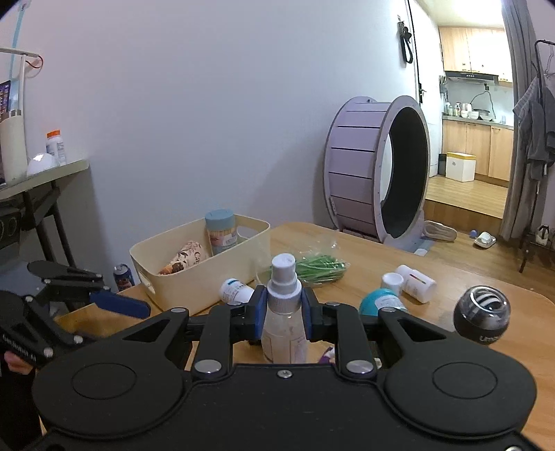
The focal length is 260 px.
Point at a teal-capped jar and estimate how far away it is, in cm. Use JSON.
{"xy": [220, 221], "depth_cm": 40.4}
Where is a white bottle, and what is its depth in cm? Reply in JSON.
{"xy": [284, 339], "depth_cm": 14.7}
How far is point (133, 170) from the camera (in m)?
0.745
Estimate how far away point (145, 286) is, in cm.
33.0
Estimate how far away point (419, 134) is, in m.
1.381
